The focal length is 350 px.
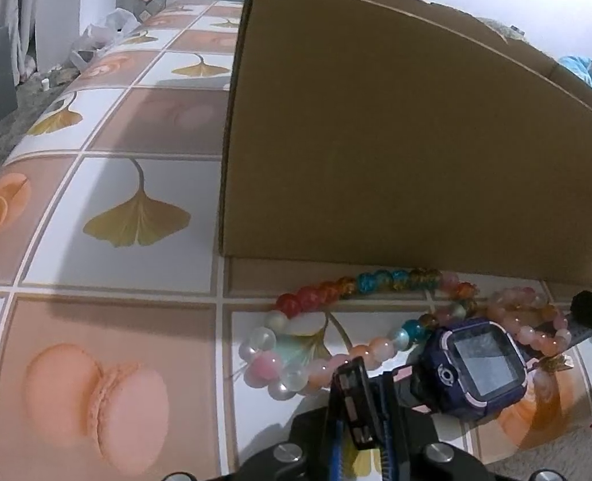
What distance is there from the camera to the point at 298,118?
107 millimetres

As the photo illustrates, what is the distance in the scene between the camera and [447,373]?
0.390 ft

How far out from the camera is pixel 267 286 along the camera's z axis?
0.150m

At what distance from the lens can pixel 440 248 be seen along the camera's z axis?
6.32 inches

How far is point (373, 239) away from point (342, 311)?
0.115ft

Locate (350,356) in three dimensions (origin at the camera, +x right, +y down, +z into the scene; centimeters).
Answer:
(2.1, 4.6, 13.4)

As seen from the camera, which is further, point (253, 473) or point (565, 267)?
point (565, 267)

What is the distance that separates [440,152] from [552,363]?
134mm

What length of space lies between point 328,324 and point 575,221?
5.44 inches

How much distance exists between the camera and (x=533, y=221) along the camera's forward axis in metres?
0.143

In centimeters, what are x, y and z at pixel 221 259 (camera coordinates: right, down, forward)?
(-3.3, 0.8, 15.5)

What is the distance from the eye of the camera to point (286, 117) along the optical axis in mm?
106

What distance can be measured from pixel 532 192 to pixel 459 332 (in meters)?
0.070

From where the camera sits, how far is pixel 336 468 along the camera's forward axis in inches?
2.84

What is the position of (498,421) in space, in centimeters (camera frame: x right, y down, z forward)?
(8.8, 7.8, 12.1)

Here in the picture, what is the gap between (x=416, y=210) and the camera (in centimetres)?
13.9

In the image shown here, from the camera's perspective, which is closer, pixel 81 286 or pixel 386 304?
pixel 81 286

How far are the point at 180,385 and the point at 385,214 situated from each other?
10.3 cm

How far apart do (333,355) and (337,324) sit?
0.015 metres

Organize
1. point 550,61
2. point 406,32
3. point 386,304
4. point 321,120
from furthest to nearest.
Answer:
point 550,61
point 386,304
point 321,120
point 406,32

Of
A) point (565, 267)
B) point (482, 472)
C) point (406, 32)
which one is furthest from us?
point (565, 267)

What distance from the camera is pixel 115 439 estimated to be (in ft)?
0.313
